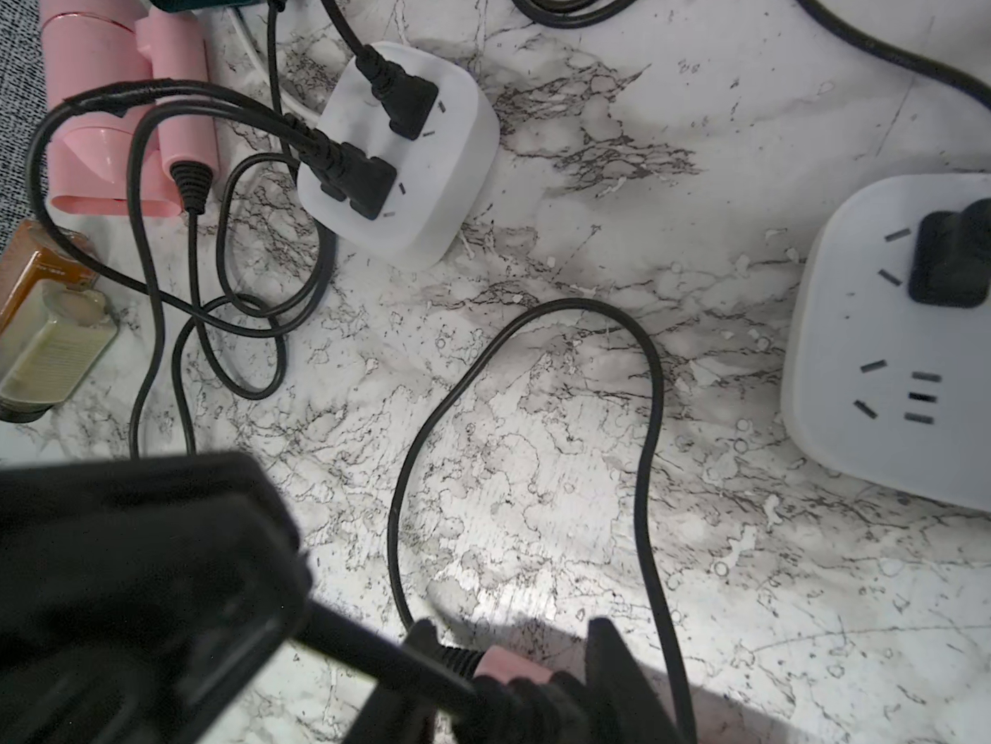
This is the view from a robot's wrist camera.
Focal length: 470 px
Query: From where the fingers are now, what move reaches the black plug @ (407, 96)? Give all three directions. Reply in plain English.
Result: 0.054 m to the left, 0.101 m up and 0.201 m forward in the hand's frame.
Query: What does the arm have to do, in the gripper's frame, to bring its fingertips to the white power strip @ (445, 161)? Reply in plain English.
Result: Looks like 0.037 m to the left, 0.075 m up and 0.192 m forward.
